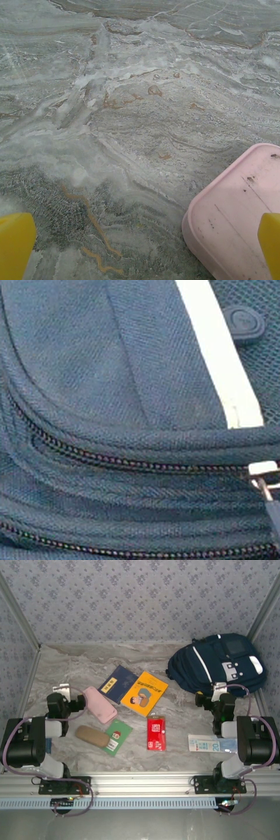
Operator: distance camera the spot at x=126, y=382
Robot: 15.4 centimeters
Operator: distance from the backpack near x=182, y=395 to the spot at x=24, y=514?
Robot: 5.2 centimeters
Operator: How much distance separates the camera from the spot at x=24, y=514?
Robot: 14.4 centimeters
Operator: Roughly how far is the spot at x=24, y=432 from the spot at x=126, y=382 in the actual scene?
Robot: 3.1 centimeters
